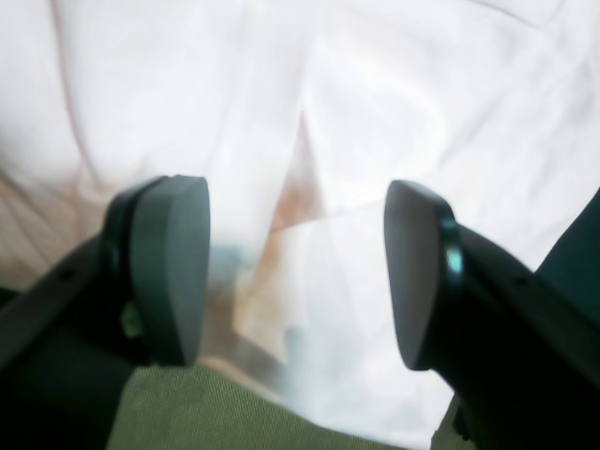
Which has more distance from the camera: the surface at [540, 141] or the surface at [190, 189]?
Answer:
The surface at [540, 141] is deeper.
Check: the surface at [520, 314] nearer than 17 centimeters to camera?
Answer:
yes
For this image, is the surface at [86, 135] less than 20 centimeters away from the camera?
Answer:
yes
i need the depth for the surface at [342, 320]
Roughly is fine.
Answer:
The camera is 18 centimeters from the surface at [342, 320].
depth of the surface at [300, 65]
Roughly is fine.
Answer:
Approximately 15 centimeters.
Give the depth of the surface at [581, 47] relative to the camera. Roughly is fine.
Answer:
I'd estimate 17 centimeters.
